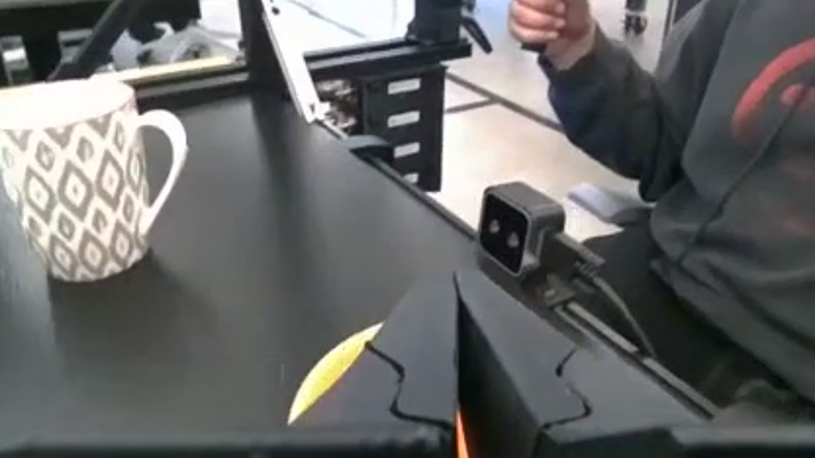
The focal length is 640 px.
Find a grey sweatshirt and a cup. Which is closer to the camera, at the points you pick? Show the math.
Grey sweatshirt: pixel (814, 134), depth ~ 58.2 cm
Cup: pixel (61, 128), depth ~ 33.8 cm
Comparison: 33.8 < 58.2
Closer to the camera: cup
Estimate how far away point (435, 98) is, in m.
0.847
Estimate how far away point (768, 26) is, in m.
0.658
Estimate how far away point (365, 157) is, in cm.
55.1
